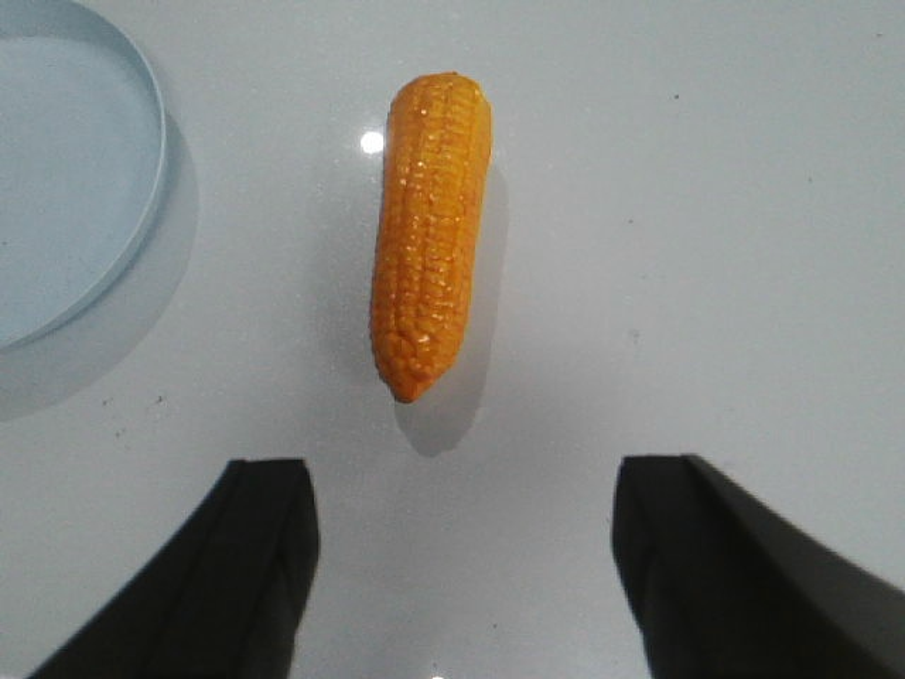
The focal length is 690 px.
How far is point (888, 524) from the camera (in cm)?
26.2
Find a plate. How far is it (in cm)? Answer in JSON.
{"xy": [82, 120], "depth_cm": 33.6}
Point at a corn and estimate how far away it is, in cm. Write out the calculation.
Position in the image: (439, 123)
Endpoints: (414, 399), (445, 73)
Span in pixels = √((445 - 414)² + (399 - 73)²) = 327 px
Real span ≈ 13.2 cm
Distance from the camera = focal length · real span / span in pixels = 690 · 13.2 / 327 = 27.9 cm
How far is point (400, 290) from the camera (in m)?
0.261
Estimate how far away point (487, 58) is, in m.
0.334
